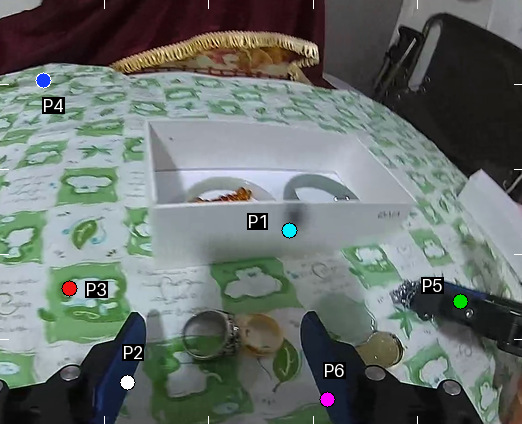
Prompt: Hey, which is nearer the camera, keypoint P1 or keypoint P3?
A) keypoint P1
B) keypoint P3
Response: B

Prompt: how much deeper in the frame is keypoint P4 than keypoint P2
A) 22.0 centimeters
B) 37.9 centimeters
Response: A

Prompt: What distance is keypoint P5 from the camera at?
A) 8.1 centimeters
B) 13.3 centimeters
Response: B

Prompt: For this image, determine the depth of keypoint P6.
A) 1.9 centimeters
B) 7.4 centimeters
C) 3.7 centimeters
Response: B

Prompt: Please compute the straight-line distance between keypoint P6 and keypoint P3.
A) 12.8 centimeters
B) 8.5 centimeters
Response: A

